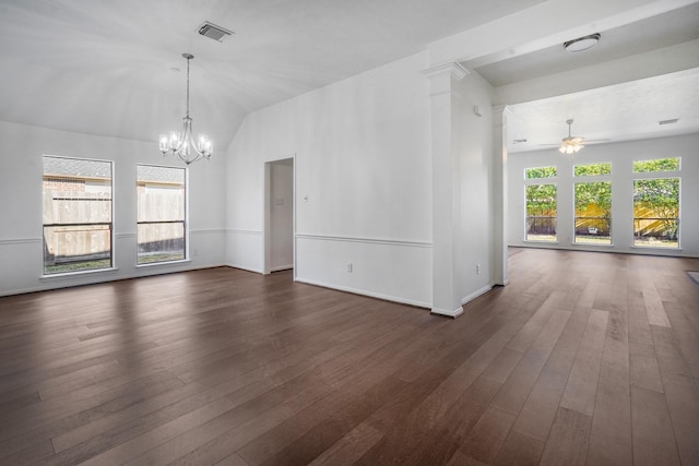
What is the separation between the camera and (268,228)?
21.1ft

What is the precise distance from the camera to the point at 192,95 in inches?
213

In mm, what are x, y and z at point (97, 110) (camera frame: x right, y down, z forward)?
(-3981, -1934, 5207)

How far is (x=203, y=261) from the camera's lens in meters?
7.04

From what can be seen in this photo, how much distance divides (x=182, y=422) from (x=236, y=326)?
5.29 feet

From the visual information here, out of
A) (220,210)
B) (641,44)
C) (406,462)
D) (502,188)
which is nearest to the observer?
(406,462)

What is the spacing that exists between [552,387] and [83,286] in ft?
21.4

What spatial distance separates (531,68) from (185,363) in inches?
204

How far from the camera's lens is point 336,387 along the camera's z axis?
224 centimetres

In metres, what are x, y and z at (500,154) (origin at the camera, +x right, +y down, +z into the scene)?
(2.36, -1.22, 5.13)

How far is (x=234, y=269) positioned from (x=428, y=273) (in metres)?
4.55

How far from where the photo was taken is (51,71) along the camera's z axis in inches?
173

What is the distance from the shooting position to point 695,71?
4129mm

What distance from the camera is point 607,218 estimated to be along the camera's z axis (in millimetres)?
9398

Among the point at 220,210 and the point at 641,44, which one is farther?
the point at 220,210

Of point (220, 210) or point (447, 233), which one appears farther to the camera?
point (220, 210)

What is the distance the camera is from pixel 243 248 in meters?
6.89

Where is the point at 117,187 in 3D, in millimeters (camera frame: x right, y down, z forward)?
(-4135, -817, 5867)

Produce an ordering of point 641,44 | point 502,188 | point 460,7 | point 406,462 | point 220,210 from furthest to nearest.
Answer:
1. point 220,210
2. point 502,188
3. point 641,44
4. point 460,7
5. point 406,462

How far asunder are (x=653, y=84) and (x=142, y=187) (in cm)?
863

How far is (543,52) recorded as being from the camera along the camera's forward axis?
391 cm

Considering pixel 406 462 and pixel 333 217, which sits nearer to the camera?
pixel 406 462

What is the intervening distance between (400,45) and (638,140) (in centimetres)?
872
